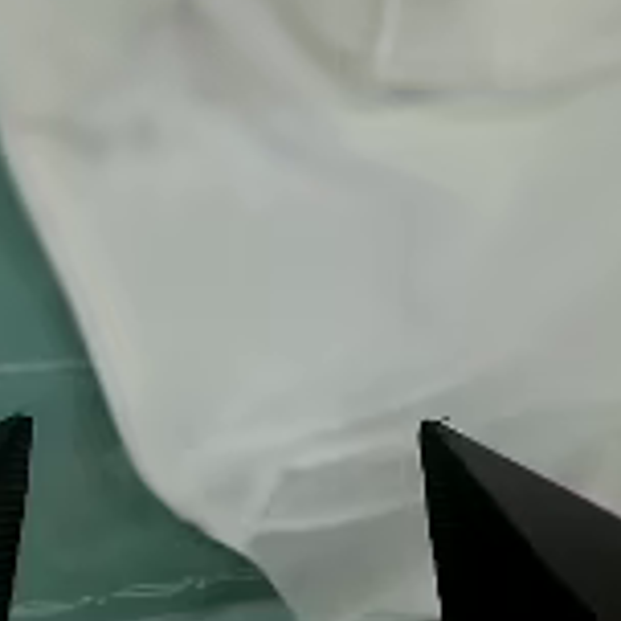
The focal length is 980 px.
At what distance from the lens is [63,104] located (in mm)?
186

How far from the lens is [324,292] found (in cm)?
25.6

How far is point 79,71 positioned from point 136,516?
15.6cm

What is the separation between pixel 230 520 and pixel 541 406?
0.111 meters

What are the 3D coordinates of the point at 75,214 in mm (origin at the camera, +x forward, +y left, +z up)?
(206, 50, 21)

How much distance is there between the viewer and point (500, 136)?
0.243 meters

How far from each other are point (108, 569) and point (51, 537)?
0.102 feet

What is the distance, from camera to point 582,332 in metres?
0.317

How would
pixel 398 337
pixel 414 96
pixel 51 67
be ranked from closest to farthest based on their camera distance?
1. pixel 51 67
2. pixel 414 96
3. pixel 398 337

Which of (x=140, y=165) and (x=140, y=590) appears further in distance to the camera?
(x=140, y=590)

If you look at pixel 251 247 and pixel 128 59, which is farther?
pixel 251 247

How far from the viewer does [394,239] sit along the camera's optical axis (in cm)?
25.3

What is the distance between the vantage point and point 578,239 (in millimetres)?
284

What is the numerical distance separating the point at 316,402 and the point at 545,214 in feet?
0.272

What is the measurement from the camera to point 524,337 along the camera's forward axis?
307 mm

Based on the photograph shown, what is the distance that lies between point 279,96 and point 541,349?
0.145 metres

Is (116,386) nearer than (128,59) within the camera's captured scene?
No

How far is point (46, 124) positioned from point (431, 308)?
13.0cm

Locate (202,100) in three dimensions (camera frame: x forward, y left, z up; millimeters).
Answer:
(201, 22, 44)

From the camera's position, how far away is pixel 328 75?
0.210m

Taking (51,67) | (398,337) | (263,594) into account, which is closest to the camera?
(51,67)

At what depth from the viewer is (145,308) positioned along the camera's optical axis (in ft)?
0.768

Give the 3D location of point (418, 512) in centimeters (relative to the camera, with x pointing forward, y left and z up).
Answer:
(35.9, -3.9, -7.3)
